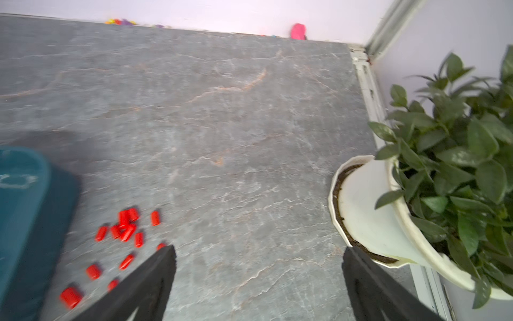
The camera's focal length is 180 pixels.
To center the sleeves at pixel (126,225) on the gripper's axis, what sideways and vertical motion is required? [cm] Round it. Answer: left by 19 cm; down by 11 cm
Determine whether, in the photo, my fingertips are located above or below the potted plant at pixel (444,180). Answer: below
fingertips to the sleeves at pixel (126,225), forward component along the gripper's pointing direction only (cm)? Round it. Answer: about 13 cm
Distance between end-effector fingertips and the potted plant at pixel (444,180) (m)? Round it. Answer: about 0.17 m
